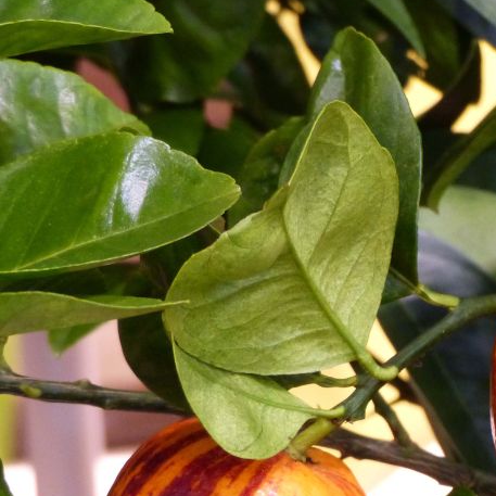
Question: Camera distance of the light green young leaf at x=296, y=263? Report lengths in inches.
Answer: about 14 inches

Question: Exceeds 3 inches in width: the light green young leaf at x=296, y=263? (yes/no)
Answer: no

